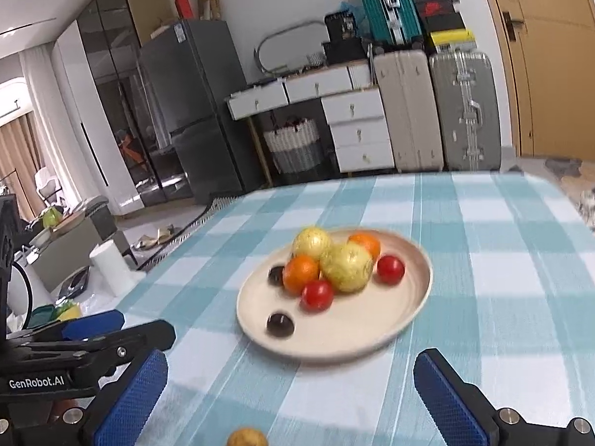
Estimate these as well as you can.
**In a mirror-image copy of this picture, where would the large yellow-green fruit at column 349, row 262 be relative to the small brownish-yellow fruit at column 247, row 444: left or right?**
left

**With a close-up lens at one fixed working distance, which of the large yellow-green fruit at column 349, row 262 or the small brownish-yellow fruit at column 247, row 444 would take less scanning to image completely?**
the small brownish-yellow fruit

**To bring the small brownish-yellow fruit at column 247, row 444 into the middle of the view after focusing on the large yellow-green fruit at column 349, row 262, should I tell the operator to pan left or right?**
left

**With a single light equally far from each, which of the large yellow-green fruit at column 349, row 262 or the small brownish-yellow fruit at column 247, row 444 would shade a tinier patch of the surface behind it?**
the small brownish-yellow fruit

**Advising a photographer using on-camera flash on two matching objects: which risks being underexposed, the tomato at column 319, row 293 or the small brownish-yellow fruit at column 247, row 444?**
the tomato

